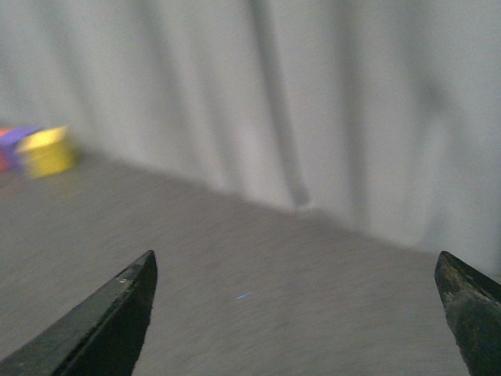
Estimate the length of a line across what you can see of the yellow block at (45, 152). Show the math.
Actual size ≈ 8.6 cm
Edges: (39, 132), (52, 173)
Size in pixels = √((52 − 39)² + (173 − 132)²) = 43 px
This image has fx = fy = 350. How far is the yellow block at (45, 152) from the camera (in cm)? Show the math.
Distance from the camera = focal length × actual size / size in pixels = 350 × 8.6 / 43 = 70.0 cm
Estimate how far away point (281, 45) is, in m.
0.38
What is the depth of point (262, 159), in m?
0.50
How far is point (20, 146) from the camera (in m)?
0.69
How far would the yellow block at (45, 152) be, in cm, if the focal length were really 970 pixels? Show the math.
Distance from the camera = focal length × actual size / size in pixels = 970 × 8.6 / 43 = 194.0 cm
